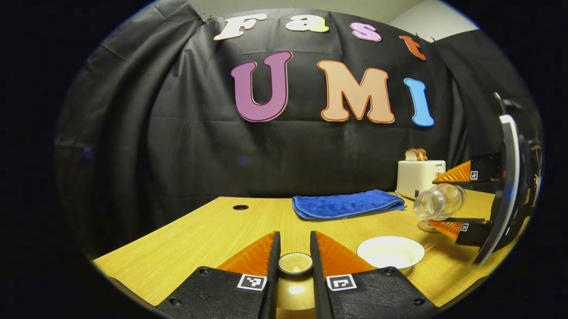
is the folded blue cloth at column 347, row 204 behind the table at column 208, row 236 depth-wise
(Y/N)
Y.
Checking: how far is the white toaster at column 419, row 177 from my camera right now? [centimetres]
44.3cm.
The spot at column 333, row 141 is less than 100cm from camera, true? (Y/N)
Y.
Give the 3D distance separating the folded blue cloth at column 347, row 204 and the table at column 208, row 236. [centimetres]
40.3cm.
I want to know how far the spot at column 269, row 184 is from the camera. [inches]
27.2in.
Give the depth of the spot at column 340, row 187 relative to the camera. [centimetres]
67.3cm.
